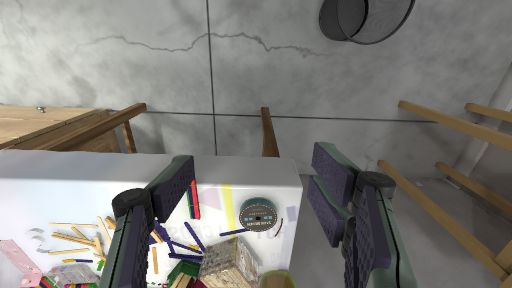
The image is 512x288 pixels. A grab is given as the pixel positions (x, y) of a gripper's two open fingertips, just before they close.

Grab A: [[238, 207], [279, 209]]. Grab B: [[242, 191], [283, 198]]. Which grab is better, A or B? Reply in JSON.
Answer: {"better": "A", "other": "slips"}

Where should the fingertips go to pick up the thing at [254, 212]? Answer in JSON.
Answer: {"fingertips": [[238, 213], [278, 212]]}

